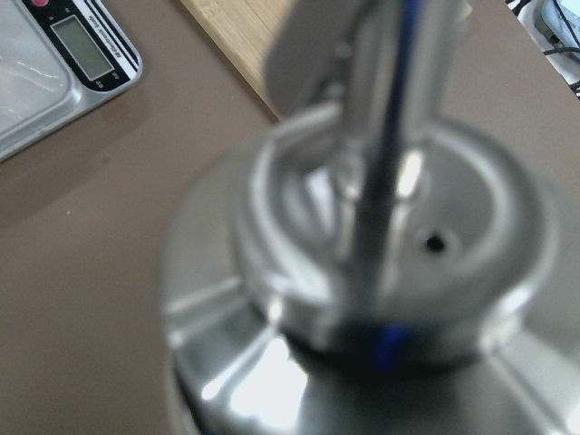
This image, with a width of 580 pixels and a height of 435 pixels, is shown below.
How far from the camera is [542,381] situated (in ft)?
0.37

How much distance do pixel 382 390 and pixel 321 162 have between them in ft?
0.24

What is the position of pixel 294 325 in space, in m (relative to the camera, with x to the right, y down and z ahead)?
(0.001, 0.031, 0.118)

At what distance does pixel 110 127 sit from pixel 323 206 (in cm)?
27.7

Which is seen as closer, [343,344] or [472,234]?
[343,344]

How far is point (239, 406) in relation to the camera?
10.9 cm

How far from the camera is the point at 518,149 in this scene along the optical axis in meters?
0.44

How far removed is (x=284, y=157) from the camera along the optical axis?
150 mm

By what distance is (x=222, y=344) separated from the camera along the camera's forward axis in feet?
0.39

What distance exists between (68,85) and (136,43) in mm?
82

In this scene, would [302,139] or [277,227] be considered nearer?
[277,227]

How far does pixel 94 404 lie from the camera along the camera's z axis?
0.31 m

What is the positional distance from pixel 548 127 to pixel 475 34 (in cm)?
12.8

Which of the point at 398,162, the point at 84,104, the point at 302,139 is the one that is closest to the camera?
the point at 398,162

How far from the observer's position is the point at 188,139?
363 millimetres

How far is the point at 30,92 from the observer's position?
0.30 m

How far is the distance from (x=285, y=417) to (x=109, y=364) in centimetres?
26.5

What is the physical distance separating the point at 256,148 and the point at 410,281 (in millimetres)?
78

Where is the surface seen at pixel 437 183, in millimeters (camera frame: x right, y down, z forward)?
(50, -11, 143)

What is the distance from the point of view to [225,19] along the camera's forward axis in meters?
0.37

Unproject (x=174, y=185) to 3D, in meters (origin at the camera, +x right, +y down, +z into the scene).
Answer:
(-0.098, -0.026, 0.353)

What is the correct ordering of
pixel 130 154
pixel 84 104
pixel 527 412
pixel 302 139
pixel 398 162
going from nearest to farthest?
pixel 527 412 → pixel 398 162 → pixel 302 139 → pixel 84 104 → pixel 130 154

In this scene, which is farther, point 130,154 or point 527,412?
point 130,154
